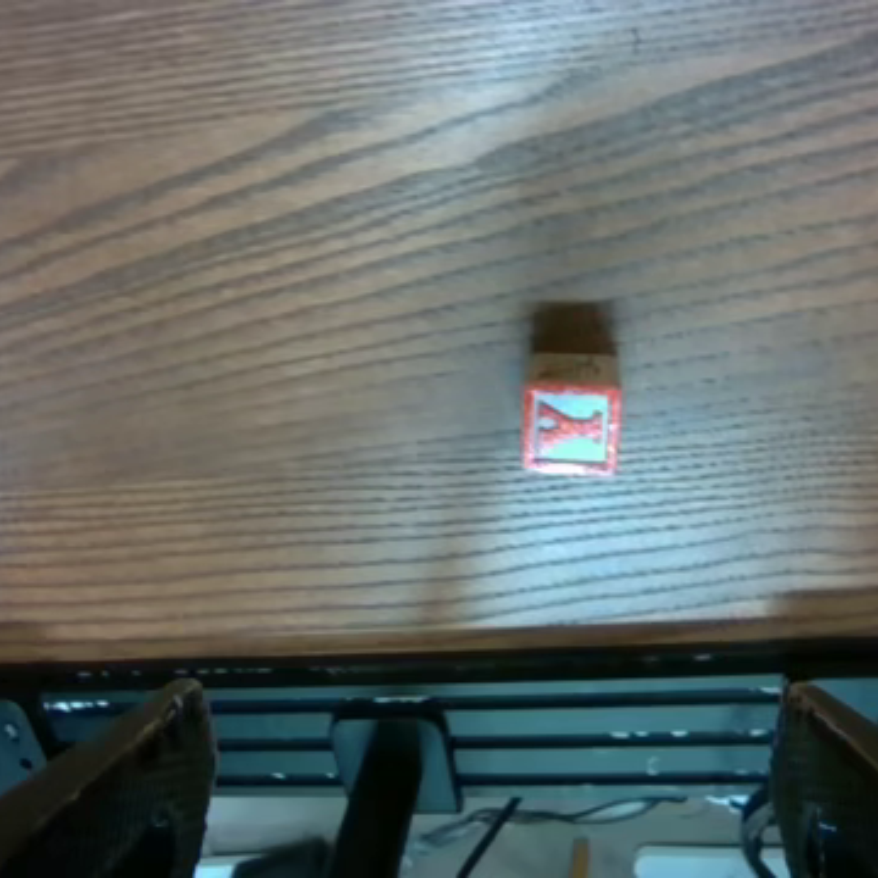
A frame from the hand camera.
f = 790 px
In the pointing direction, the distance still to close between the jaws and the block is 15.0 cm.
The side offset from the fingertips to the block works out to 2.5 cm to the right.
